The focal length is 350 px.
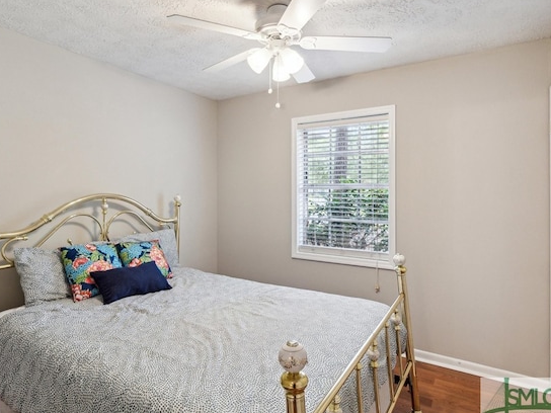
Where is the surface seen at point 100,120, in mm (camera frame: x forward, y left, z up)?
(2950, 1486, 728)

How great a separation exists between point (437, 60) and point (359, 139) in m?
0.89

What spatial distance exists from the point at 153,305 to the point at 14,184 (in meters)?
1.31

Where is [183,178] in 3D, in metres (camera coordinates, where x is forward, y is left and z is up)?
(3.77, 0.99, 0.30)

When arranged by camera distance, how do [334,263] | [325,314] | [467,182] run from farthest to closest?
[334,263] → [467,182] → [325,314]

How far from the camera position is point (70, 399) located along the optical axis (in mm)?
1454

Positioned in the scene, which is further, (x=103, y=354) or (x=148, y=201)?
(x=148, y=201)

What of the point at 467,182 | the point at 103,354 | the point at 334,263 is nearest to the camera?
the point at 103,354

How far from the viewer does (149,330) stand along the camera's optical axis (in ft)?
6.02

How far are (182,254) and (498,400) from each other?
117 inches

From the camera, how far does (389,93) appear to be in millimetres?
3193

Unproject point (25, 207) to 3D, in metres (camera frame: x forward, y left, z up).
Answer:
(2.46, 1.79, 0.00)

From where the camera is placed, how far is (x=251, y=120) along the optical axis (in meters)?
3.97

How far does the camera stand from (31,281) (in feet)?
7.20

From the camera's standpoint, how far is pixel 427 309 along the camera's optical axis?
308 centimetres

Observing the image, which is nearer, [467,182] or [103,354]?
[103,354]

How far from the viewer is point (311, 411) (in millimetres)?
1220

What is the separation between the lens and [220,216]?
13.9 ft

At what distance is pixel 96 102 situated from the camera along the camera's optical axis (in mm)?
2919

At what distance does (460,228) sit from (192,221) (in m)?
2.60

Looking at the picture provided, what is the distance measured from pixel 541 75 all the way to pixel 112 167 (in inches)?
135

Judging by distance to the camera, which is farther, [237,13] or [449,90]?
[449,90]

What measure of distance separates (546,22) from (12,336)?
147 inches
